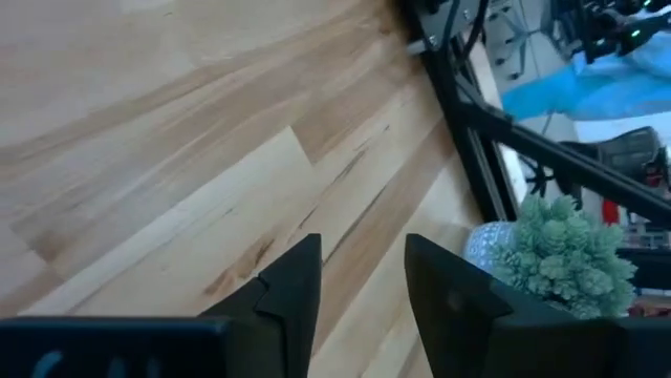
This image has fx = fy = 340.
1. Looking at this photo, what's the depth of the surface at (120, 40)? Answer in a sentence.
I'd estimate 15.8cm.
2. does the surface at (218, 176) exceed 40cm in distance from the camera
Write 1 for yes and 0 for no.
0
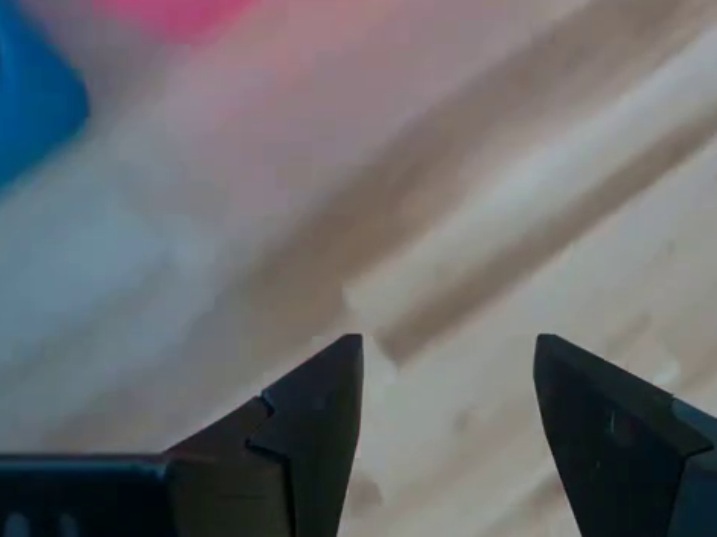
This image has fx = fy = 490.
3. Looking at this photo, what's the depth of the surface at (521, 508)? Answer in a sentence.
I'd estimate 23.2cm.
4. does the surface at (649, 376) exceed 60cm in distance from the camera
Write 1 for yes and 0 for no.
0
